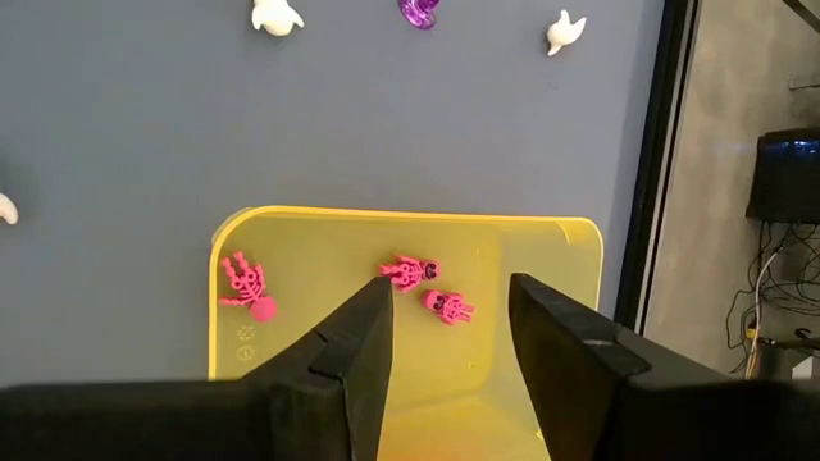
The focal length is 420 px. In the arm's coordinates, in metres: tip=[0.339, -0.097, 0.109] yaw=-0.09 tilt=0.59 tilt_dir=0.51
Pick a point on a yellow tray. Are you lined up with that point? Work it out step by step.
Yellow tray: pixel (459, 416)
Spot straight below the gripper: (320, 258)
Offset right in the picture: about 0.080 m
Offset up in the picture: about -0.096 m
Picture right, in the arm's axes = (cos(yaw), sin(yaw)) = (cos(-0.09), sin(-0.09)) = (0.996, -0.090)
Picture up, in the arm's axes = (-sin(yaw), cos(yaw)) = (0.090, 0.996)
Move = offset right * picture right + offset up * picture up = 0.080 * (0.996, -0.090) + (-0.096) * (0.090, 0.996) = (0.071, -0.103) m
New position = tip + move = (0.339, -0.097) + (0.071, -0.103) = (0.410, -0.200) m
Distance to move = sqrt(0.071^2 + (-0.103)^2) = 0.125 m
Lined up (within 0.02 m)? 0.125 >= 0.02, so no
